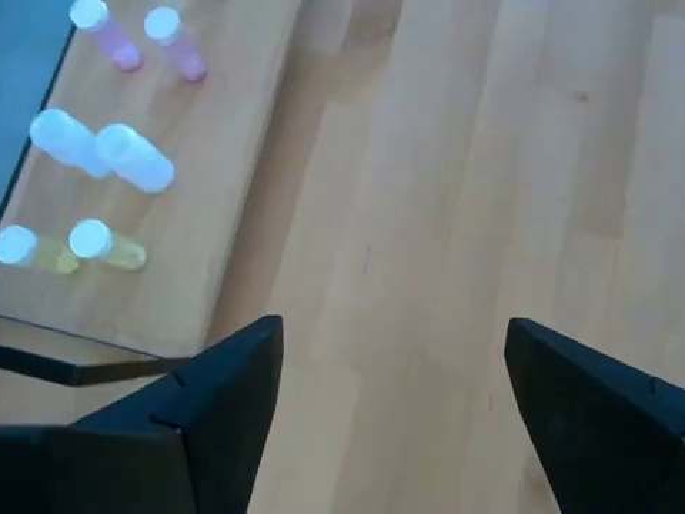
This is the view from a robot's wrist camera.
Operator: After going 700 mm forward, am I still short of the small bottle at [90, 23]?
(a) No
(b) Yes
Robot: (a)
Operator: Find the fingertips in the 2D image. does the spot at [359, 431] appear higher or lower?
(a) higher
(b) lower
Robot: (b)
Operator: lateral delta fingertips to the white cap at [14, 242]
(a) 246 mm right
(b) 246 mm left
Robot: (b)
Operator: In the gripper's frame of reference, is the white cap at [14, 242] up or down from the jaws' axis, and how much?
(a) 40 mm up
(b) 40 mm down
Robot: (b)
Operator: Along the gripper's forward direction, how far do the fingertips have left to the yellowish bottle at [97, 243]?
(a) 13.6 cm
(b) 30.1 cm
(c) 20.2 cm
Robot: (c)
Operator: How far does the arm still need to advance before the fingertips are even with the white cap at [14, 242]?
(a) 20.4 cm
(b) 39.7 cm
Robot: (a)
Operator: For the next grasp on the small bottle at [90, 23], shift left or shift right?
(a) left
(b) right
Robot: (a)
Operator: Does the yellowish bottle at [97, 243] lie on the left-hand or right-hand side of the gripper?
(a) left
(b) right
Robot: (a)
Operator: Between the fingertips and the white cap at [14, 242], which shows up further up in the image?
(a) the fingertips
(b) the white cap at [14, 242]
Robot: (b)
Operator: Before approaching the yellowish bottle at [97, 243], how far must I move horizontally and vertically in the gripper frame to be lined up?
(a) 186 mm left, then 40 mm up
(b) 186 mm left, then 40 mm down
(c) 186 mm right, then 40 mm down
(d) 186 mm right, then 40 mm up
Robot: (b)
